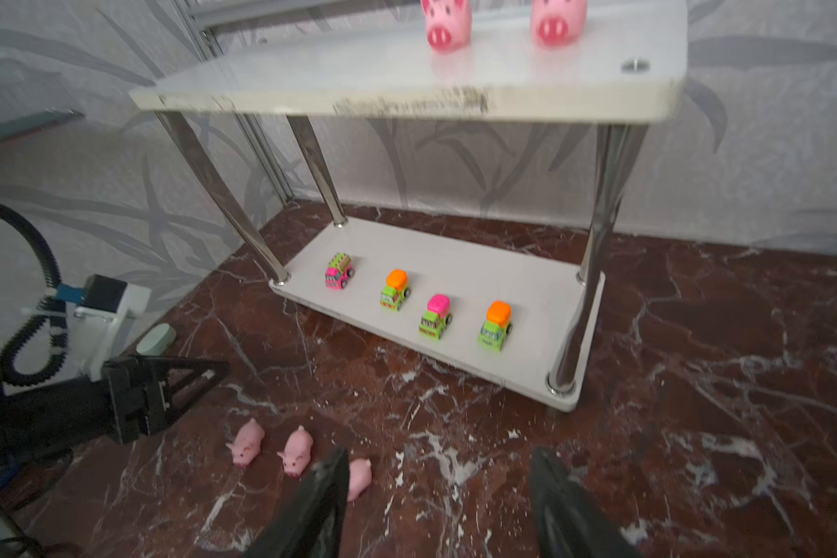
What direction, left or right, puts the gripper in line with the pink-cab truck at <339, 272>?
left
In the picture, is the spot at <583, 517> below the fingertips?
yes
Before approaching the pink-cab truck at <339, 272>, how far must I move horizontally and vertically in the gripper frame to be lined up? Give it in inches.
left by 5.6 in, then down by 4.8 in
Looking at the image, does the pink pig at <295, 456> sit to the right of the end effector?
no
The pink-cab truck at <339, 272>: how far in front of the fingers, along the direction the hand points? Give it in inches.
15.1 in
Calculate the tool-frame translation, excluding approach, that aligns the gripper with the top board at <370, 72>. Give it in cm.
left by 4.2 cm, then up by 11.0 cm
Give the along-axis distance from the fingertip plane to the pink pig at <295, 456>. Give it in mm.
188 mm
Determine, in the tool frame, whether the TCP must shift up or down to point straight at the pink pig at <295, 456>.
down
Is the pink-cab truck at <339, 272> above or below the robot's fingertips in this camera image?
above
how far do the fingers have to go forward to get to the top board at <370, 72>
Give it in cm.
19.8 cm
